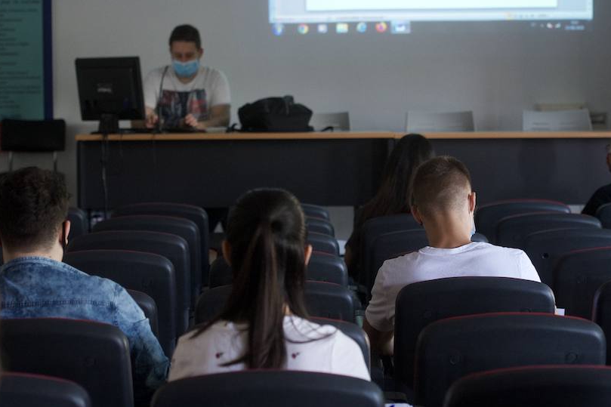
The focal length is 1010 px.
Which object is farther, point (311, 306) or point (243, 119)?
point (243, 119)

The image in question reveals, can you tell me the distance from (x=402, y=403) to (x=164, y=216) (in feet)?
8.17

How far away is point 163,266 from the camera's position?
10.3 feet

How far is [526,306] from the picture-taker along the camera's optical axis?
2.57 meters

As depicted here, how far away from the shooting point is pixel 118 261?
10.3ft

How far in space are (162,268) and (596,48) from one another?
19.5 ft

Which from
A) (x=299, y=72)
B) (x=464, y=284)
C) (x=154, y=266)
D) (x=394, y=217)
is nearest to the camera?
(x=464, y=284)

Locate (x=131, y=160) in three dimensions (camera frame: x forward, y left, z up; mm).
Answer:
(6812, 1181, 292)

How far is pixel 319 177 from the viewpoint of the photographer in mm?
6841

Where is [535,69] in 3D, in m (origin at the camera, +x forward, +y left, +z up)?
(8.19, -1.88, 1.10)

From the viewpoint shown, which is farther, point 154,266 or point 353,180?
point 353,180

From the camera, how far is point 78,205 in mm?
6709

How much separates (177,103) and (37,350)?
16.7 feet

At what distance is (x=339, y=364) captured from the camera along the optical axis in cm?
202

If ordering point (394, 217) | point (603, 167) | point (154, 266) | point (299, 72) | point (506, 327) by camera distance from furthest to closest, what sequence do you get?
point (299, 72) > point (603, 167) > point (394, 217) > point (154, 266) > point (506, 327)

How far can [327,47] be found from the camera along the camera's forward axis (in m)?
8.22

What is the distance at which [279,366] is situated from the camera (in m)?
1.97

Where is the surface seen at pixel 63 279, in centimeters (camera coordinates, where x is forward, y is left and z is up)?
(251, 60, -19)

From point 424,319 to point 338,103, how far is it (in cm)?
576

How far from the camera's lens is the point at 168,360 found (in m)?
2.74

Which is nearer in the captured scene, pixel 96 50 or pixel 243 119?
pixel 243 119

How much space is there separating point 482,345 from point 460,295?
46 cm

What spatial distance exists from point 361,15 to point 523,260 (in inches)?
196
